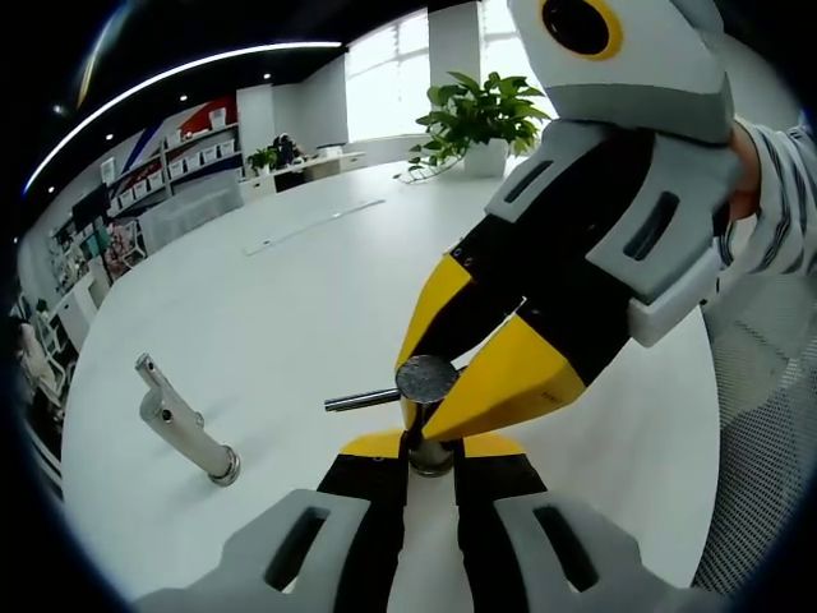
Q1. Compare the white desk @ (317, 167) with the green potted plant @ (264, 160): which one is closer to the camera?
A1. green potted plant

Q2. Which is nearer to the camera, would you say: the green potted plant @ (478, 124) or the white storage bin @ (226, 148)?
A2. green potted plant

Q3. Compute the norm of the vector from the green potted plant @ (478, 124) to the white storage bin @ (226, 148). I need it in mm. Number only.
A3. 4620

